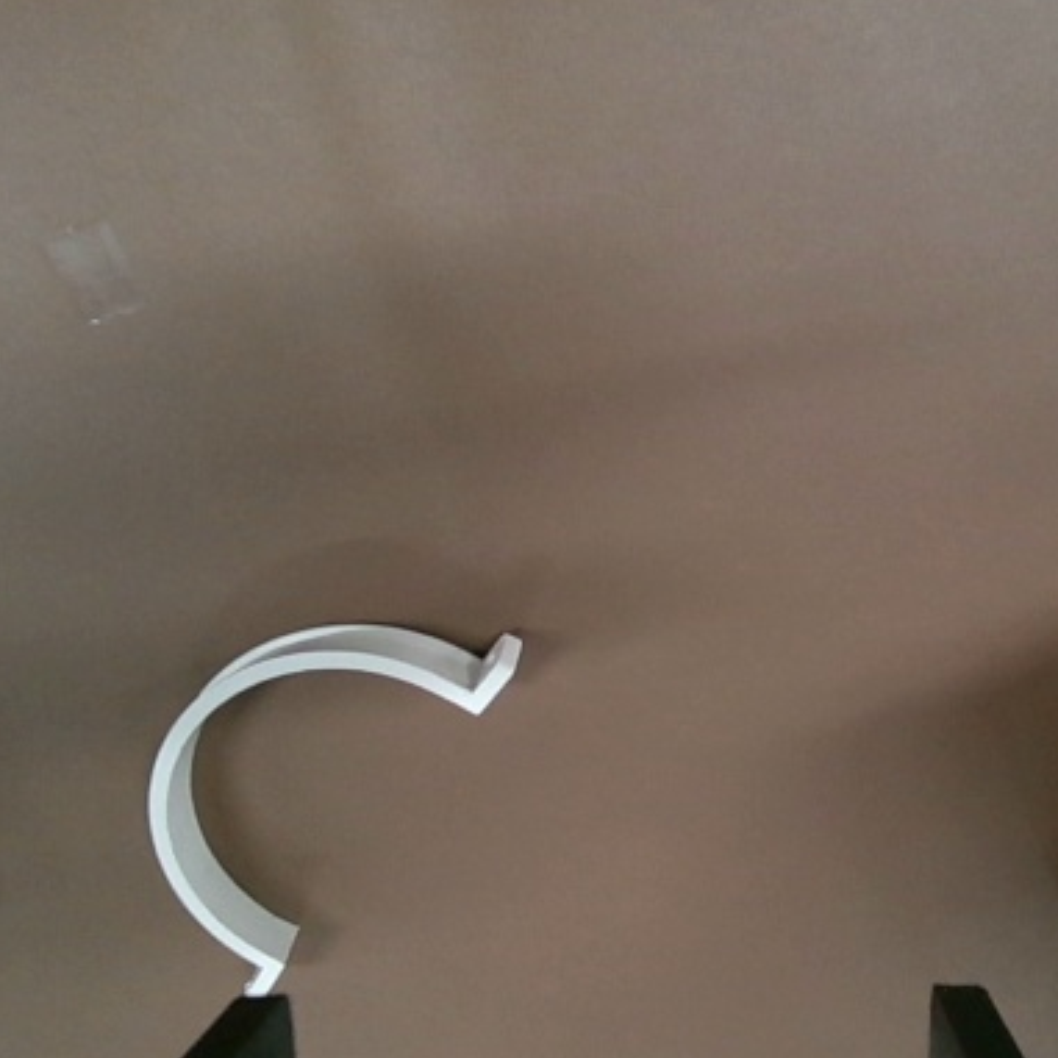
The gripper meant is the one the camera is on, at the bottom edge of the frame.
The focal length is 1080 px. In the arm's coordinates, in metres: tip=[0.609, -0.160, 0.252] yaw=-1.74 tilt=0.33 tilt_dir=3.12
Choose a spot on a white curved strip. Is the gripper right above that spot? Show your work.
White curved strip: at (176, 798)
Going straight down, the gripper lands at: (619, 489)
Gap right in the image ~ -0.183 m
Gap up in the image ~ -0.117 m
Image right, in the arm's axes = (cos(yaw), sin(yaw)) = (cos(-1.74), sin(-1.74)) = (-0.168, -0.986)
Image up, in the arm's axes = (-sin(yaw), cos(yaw)) = (0.986, -0.168)
Move = gap right * image right + gap up * image up = -0.183 * (-0.168, -0.986) + (-0.117) * (0.986, -0.168) = (-0.085, 0.200) m
Goal = tip + move = (0.609, -0.160) + (-0.085, 0.200) = (0.524, 0.040) m
Distance to move = sqrt((-0.085)**2 + 0.200**2) = 0.217 m
Lined up (within 0.02 m)? 0.217 >= 0.02, so no
